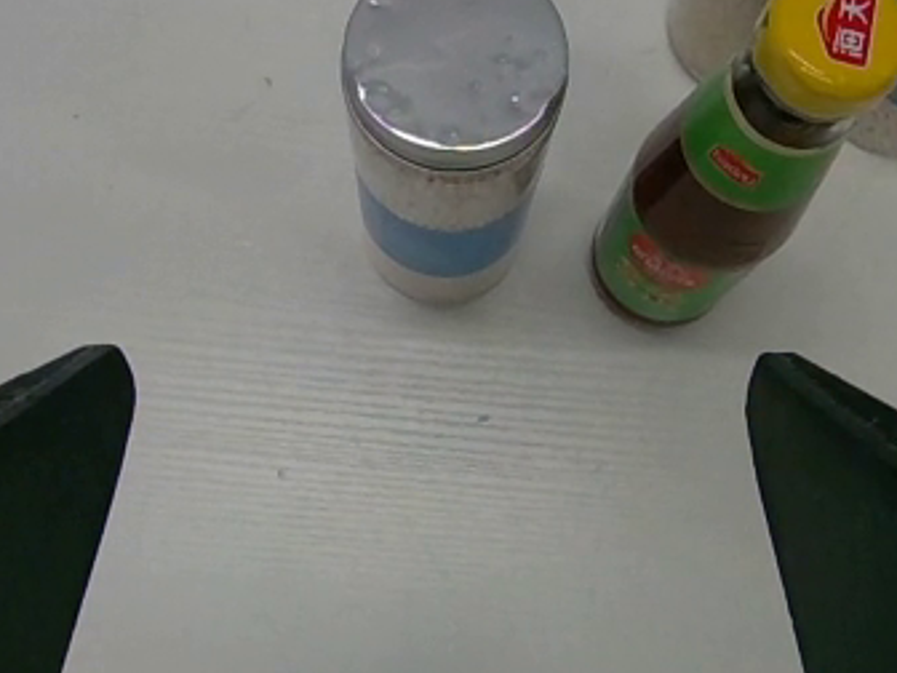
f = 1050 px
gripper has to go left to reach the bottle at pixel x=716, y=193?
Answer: Nope.
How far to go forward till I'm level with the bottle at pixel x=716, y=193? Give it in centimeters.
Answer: Approx. 10.5 centimeters.
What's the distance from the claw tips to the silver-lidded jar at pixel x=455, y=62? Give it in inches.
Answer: Approx. 4.9 inches.
